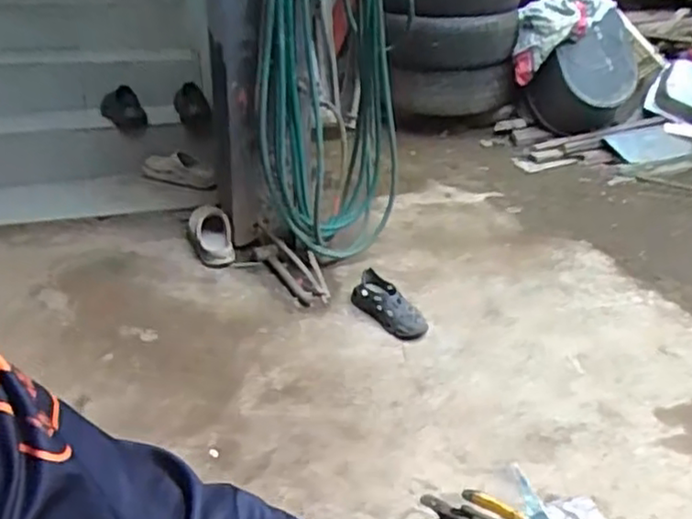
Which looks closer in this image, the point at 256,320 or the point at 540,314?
the point at 256,320

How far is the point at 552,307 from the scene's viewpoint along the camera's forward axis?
6.953 feet

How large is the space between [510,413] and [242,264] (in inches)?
36.46

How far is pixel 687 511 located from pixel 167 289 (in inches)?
55.70

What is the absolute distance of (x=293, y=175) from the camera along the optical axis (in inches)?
86.52

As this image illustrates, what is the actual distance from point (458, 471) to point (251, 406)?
49.1cm

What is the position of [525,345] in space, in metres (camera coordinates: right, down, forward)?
(0.501, 0.239, 1.872)

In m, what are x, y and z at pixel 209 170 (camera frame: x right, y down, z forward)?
(-0.476, -0.312, 2.413)

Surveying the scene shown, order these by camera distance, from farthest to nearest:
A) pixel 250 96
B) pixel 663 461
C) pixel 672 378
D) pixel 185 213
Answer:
pixel 185 213 > pixel 250 96 > pixel 672 378 > pixel 663 461

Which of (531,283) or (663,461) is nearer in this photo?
(663,461)

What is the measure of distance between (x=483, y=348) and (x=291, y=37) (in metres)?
0.968

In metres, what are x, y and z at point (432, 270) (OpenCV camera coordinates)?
(0.294, 0.039, 2.307)

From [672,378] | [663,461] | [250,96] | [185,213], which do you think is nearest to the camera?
[663,461]

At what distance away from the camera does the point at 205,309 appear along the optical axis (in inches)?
75.43

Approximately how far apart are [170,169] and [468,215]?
3.877 ft

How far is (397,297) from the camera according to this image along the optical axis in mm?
1941

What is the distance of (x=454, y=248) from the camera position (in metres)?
2.548

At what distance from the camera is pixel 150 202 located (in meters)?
2.457

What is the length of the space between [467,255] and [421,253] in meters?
0.172

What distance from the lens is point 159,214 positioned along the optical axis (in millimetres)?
2304

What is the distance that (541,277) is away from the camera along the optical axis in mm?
2301

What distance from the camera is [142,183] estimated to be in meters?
2.478

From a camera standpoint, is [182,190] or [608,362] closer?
[608,362]
